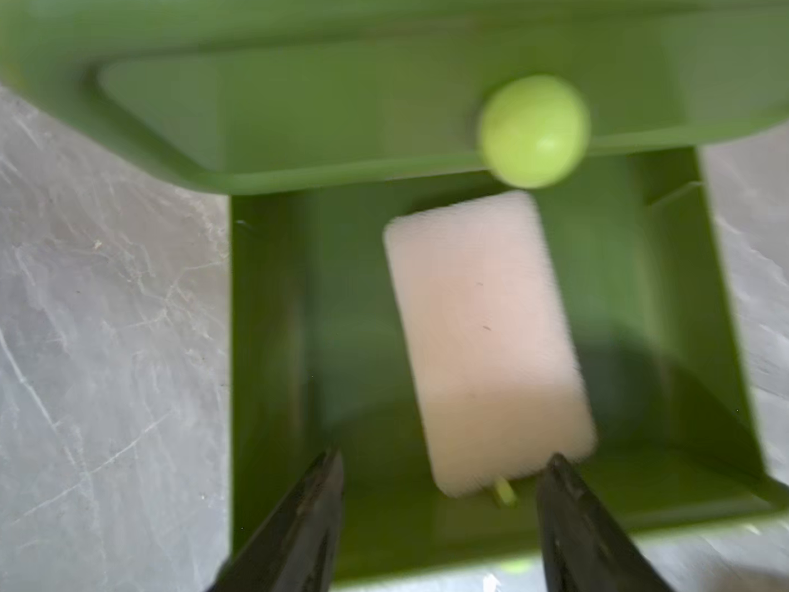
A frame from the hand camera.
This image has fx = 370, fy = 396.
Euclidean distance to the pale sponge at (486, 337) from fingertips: 7 cm.
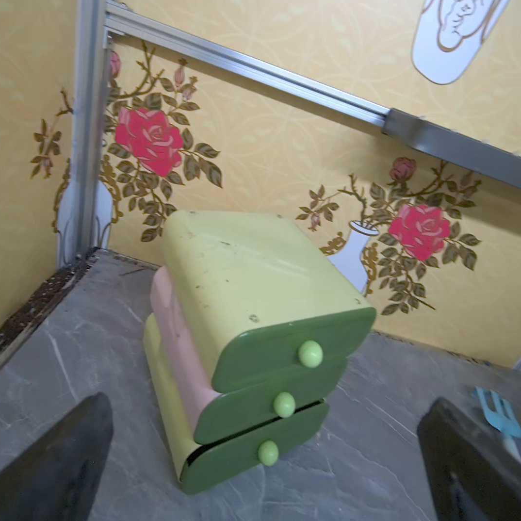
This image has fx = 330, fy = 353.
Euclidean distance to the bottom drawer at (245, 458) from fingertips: 34 cm.
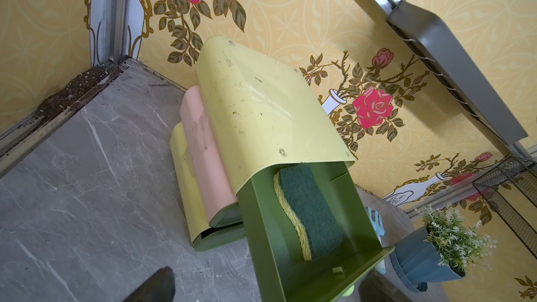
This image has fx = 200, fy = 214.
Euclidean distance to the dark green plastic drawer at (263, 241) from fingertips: 9 cm.
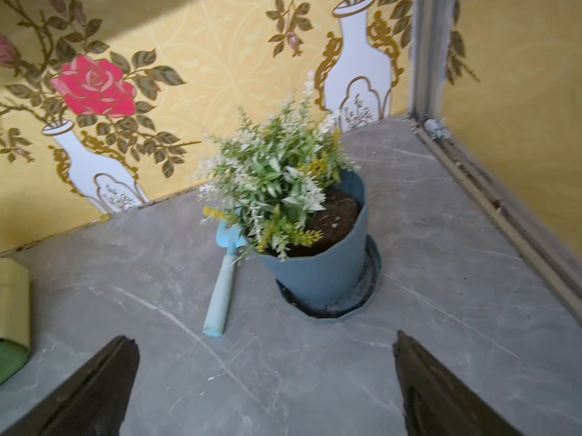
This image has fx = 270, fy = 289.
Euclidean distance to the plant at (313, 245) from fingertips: 17 cm.
